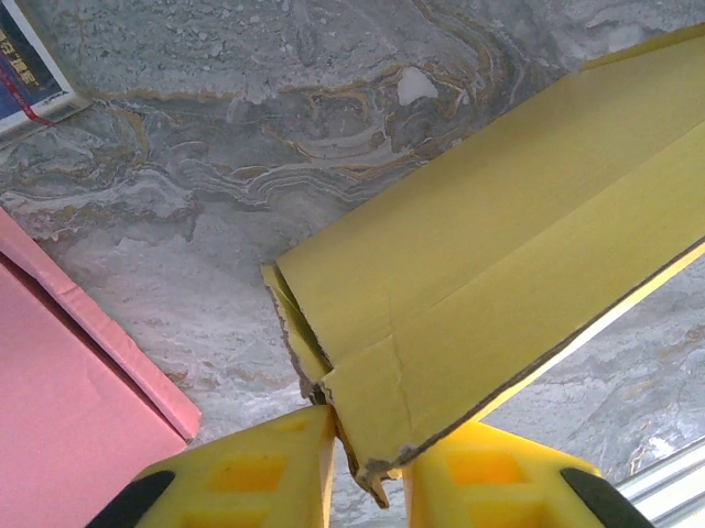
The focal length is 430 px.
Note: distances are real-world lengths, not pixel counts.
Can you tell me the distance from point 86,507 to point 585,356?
0.28 metres

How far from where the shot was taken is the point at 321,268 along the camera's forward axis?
16.4 cm

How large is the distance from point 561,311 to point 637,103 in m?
0.10

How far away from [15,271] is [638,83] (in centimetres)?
24.3

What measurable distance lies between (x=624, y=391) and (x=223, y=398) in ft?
0.85

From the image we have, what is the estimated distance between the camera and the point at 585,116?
15.7 centimetres

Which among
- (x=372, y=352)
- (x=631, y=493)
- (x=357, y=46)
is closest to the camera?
(x=372, y=352)

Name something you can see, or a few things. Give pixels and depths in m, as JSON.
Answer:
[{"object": "pink box", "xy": [66, 408], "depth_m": 0.172}]

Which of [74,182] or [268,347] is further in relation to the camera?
[268,347]

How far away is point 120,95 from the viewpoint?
186 mm

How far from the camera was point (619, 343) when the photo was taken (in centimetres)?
28.2

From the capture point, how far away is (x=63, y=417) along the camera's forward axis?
0.566 feet

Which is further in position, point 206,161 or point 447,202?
point 206,161

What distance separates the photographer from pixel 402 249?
0.457 feet

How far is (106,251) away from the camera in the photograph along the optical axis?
7.67 inches

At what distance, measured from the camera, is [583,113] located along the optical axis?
16.0 cm

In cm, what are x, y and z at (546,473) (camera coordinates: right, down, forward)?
(2.7, 3.0, 6.1)

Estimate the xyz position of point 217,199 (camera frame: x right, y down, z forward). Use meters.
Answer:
(-0.066, -0.031, 0.204)
